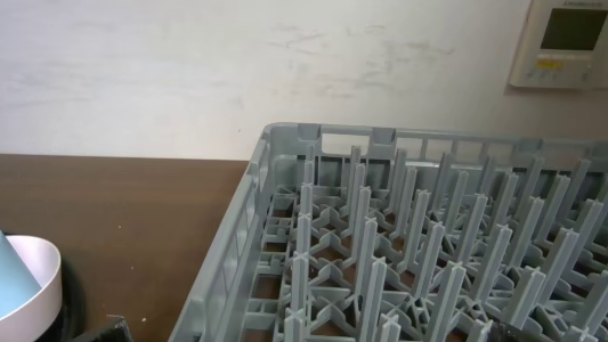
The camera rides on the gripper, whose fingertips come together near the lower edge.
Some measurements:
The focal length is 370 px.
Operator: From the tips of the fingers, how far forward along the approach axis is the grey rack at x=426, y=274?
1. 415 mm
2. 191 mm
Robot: 2. 191 mm
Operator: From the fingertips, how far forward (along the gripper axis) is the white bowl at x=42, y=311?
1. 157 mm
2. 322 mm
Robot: 1. 157 mm
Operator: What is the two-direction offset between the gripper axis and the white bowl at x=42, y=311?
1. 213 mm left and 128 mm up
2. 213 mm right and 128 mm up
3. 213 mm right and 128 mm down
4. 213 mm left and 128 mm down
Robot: 4. 213 mm left and 128 mm down
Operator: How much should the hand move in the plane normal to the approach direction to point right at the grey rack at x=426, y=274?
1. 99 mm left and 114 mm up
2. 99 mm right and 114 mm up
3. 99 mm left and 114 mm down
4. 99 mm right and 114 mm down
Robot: 4. 99 mm right and 114 mm down
